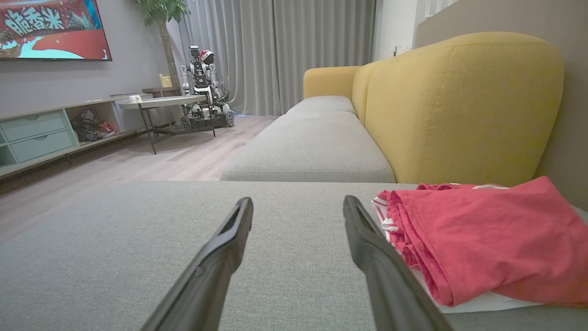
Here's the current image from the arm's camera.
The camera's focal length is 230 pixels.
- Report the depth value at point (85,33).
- Roughly 205.8 cm
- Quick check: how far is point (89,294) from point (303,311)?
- Roughly 25.4 cm
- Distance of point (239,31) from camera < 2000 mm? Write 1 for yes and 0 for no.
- 0
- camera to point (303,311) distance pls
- Roughly 22.6 cm
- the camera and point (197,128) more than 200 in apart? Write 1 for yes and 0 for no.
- 0
